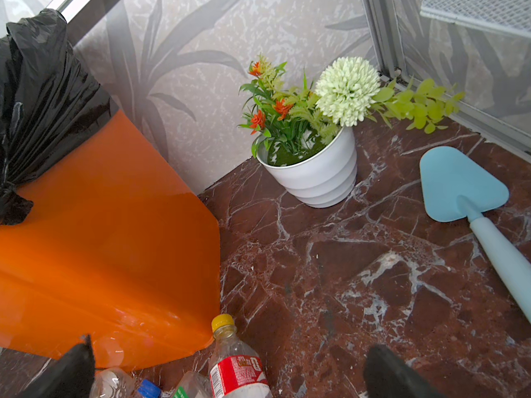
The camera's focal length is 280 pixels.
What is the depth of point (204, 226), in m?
0.481
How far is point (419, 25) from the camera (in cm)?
43.8
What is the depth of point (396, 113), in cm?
28.4
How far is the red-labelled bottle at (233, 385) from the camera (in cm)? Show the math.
Actual size ~ 5.8 cm
Opposite edges: (213, 392), (265, 375)
Apparent size = sqrt((265 - 213)**2 + (392 - 375)**2) = 55 px
Depth = focal length * actual size / apparent size = 280 * 5.8 / 55 = 29.5 cm
